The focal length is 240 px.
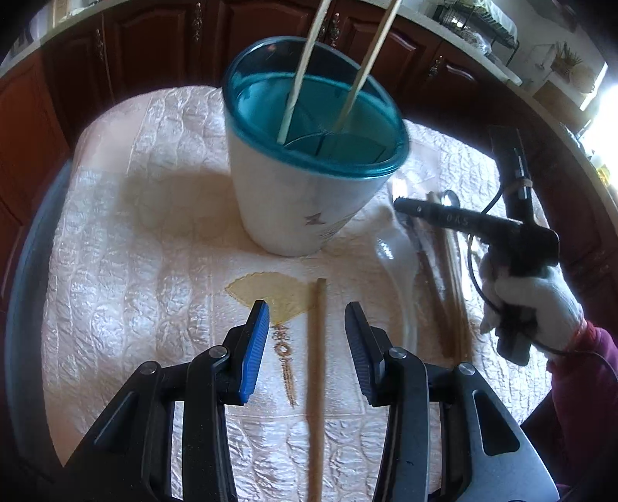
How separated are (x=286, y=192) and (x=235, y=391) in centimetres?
9.6

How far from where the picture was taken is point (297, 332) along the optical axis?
17.1cm

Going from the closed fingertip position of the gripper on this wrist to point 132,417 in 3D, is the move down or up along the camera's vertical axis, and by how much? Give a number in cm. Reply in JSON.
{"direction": "down", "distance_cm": 1.7}

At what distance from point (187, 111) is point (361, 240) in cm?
23.6

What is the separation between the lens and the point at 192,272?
17.0 centimetres

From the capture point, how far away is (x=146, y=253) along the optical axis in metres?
0.163

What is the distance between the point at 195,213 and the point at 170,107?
142 mm

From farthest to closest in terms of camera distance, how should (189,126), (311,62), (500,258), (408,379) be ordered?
(189,126), (500,258), (311,62), (408,379)

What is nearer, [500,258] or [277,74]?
[277,74]

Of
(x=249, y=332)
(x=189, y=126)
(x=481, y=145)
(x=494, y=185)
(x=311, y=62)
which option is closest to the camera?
(x=249, y=332)

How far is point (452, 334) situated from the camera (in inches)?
7.85

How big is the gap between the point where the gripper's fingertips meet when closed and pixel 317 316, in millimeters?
53

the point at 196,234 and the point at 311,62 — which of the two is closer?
the point at 311,62

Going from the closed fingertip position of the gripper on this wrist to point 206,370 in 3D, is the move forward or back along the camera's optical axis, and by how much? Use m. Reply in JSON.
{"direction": "back", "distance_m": 0.063}

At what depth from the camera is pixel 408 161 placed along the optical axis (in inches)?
11.03

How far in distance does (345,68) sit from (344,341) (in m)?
0.215

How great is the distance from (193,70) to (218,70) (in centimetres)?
9.0

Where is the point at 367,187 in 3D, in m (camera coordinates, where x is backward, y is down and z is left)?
(-0.120, -0.035, -0.032)

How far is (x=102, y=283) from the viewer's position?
0.135 meters

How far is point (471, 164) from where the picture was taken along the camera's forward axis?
12.11 inches

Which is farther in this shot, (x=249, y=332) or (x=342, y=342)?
(x=342, y=342)

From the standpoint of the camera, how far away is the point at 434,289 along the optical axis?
8.69 inches

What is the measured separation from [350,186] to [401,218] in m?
0.163

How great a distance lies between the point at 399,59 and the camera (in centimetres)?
59.1

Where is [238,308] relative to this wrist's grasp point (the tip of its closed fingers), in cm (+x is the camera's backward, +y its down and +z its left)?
(-3.8, 0.6, 4.9)

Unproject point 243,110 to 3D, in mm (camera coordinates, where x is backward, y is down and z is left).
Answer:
(-134, -94, 41)

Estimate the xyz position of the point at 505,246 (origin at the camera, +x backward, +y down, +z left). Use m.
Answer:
(-0.141, -0.005, -0.160)
